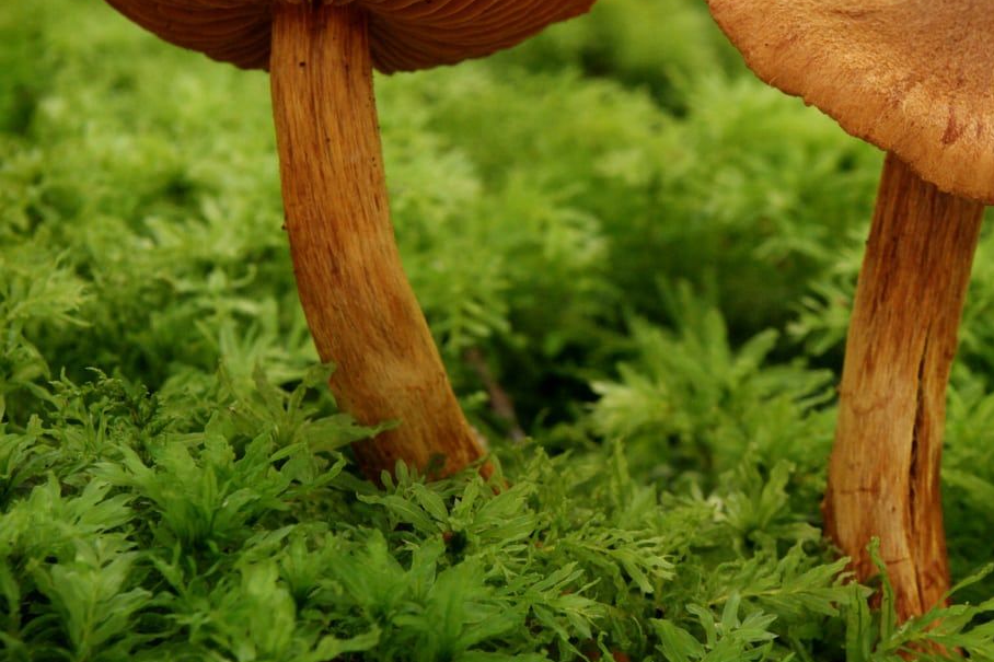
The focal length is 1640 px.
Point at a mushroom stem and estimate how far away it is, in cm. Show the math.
Position in the image: (356, 246)
Endpoints: (293, 6), (415, 466)
Span in pixels = √((415 - 293)² + (466 - 6)²) = 476 px
Physical span ≈ 5.1 cm
Distance from the camera = focal length · physical span / span in pixels = 1640 · 5.1 / 476 = 17.6 cm
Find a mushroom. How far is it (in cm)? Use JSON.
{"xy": [321, 43], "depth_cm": 17.5}
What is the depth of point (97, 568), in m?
0.14
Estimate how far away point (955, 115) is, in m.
0.16
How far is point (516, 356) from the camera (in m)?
0.23
